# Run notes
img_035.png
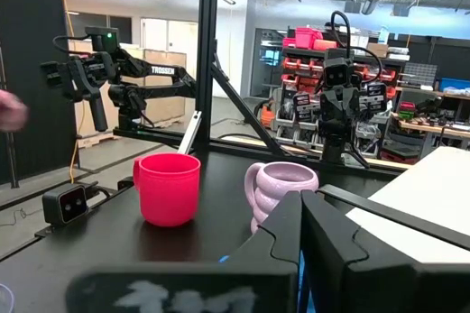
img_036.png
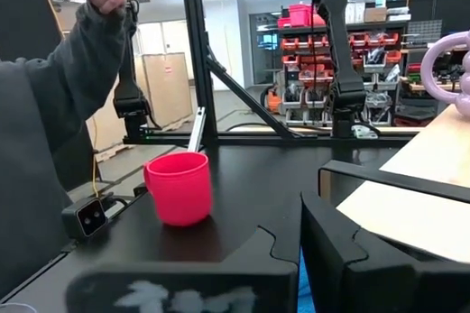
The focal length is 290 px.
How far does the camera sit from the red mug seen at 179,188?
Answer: 399 mm.
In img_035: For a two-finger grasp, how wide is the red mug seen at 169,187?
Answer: 84 mm.
